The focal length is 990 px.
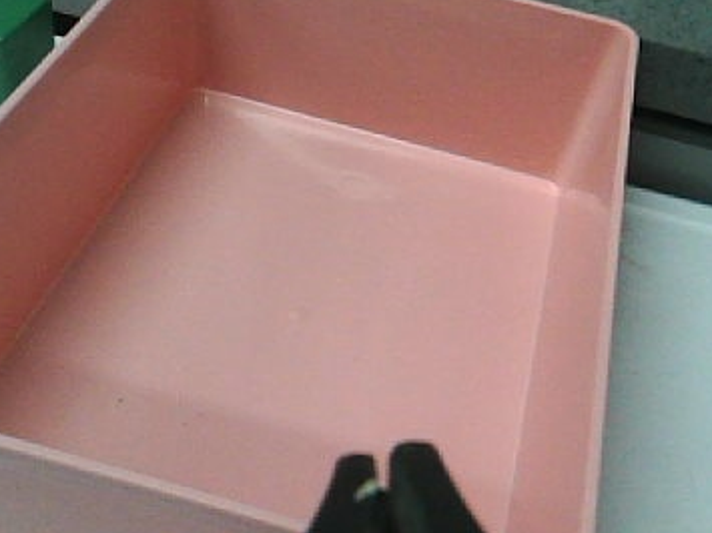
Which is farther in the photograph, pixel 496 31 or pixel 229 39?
pixel 229 39

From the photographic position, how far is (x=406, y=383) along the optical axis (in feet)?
1.431

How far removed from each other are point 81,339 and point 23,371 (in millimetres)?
28

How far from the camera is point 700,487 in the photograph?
42.4cm

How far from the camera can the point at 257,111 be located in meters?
0.560

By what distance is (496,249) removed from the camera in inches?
19.95

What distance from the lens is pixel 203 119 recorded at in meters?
0.547

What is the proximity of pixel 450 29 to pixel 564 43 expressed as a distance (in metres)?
0.058

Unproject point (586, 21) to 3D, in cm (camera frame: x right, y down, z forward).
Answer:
(11.5, -12.2, 48.8)

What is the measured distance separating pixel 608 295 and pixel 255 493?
15.6 centimetres

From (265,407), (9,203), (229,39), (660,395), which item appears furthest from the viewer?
(229,39)

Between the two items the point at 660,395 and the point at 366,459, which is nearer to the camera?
the point at 366,459

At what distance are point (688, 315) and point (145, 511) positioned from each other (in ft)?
1.032

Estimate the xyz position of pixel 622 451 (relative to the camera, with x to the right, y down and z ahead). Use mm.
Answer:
(117, 81, 431)

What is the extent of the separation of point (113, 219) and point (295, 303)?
100 mm

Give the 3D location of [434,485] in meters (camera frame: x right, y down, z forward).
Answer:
(0.008, 0.023, 0.101)

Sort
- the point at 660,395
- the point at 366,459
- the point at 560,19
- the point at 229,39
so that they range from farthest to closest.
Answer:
the point at 229,39, the point at 560,19, the point at 660,395, the point at 366,459

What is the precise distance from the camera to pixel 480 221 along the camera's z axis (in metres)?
0.520

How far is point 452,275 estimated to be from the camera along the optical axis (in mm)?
489

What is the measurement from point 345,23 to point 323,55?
2.4cm

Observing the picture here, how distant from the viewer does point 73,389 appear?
0.409 metres

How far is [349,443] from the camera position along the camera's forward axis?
41.0 cm

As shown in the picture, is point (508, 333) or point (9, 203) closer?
point (9, 203)
